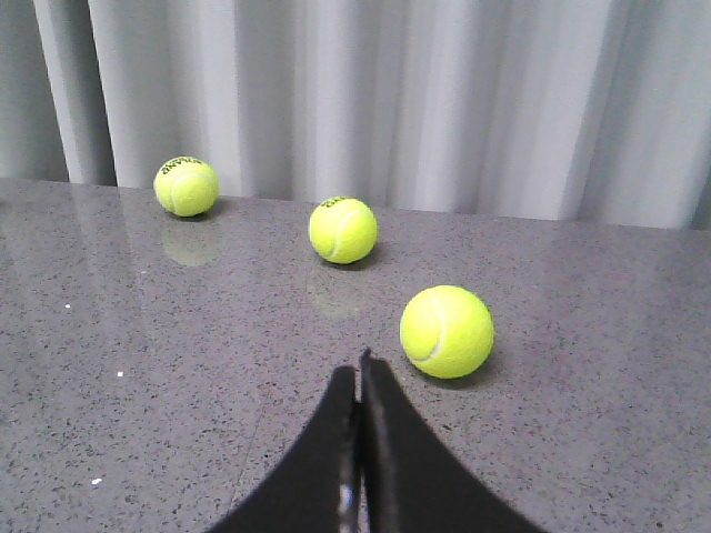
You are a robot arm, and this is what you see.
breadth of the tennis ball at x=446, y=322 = 65 millimetres
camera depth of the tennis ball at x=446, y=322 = 369 millimetres
